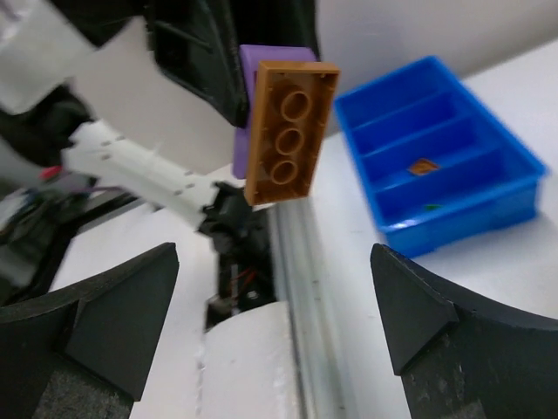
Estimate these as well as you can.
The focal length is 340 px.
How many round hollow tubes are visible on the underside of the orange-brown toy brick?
Three tubes
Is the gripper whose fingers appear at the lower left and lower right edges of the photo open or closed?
The gripper is open.
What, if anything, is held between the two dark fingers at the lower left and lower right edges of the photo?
Nothing
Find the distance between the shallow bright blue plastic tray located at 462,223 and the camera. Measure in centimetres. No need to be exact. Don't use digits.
forty-one centimetres
